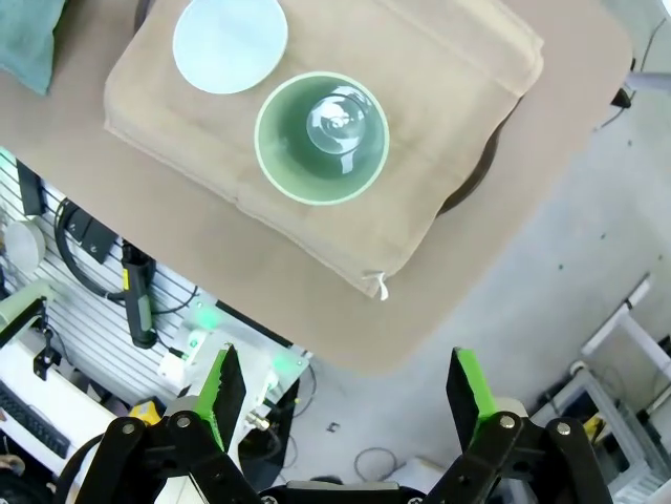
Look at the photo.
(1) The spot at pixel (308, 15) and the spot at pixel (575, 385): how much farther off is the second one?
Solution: Just about 127 centimetres.
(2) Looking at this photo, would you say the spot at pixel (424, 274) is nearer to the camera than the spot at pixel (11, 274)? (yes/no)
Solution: yes
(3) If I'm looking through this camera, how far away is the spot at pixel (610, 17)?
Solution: Looks like 30 centimetres.
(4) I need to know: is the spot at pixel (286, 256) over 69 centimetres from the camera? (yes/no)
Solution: no
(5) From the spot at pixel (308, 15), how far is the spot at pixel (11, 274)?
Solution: That's roughly 86 centimetres.
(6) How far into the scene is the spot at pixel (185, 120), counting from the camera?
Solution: It's roughly 38 centimetres from the lens.
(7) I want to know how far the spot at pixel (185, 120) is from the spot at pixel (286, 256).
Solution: Roughly 20 centimetres.
